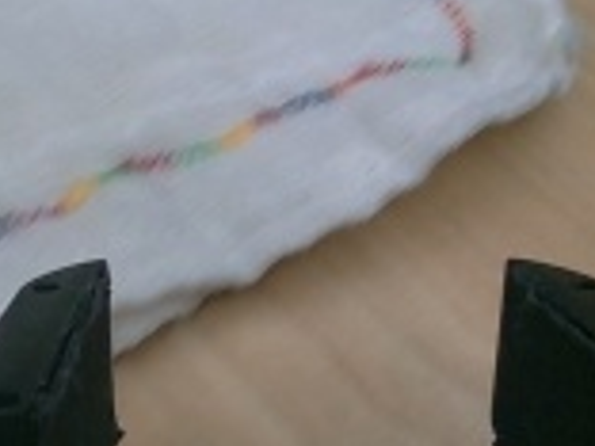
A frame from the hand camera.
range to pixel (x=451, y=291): 17.4 cm
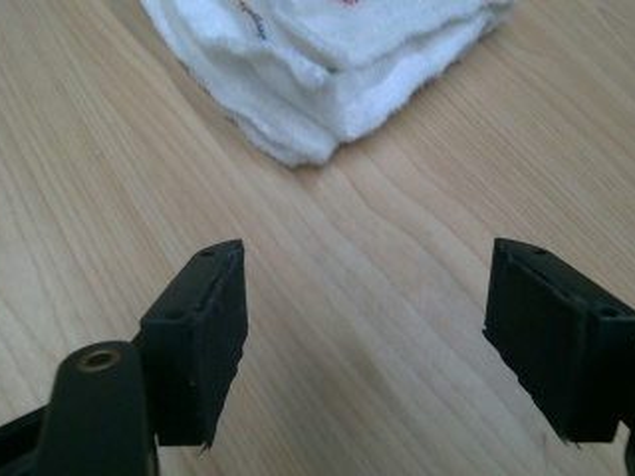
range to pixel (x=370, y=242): 15.3 cm
